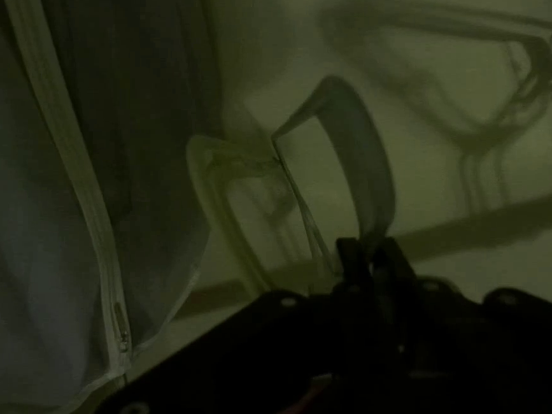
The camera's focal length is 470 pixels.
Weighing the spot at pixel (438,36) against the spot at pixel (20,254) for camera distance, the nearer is the spot at pixel (20,254).
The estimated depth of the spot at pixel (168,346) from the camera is 0.705m.
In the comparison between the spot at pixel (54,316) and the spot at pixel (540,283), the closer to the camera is the spot at pixel (54,316).
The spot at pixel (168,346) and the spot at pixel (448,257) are 0.424m apart.
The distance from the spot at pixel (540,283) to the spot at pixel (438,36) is 0.304m.
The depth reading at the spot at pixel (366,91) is 0.530m.
